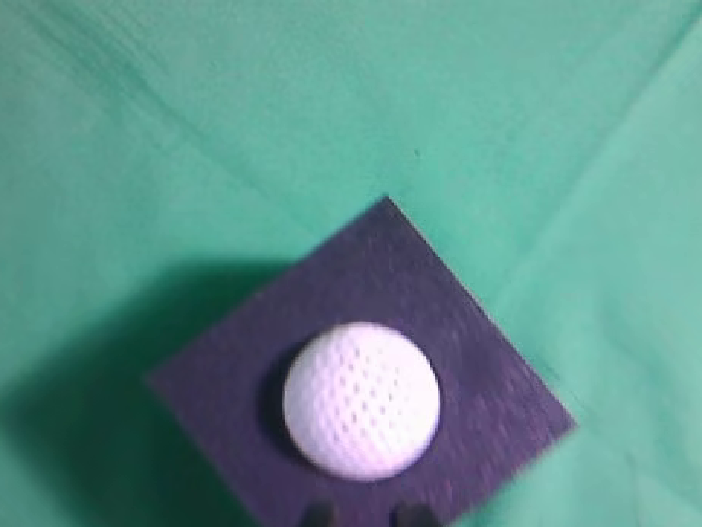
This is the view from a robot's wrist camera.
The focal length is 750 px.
The small white dimpled ball is roughly 1.6 inches across.
The scene depth at the large dark navy matte cube is 7.7 inches.
The estimated distance from the small white dimpled ball near (362,400) to the large dark navy matte cube near (486,404) is 1.4 inches.
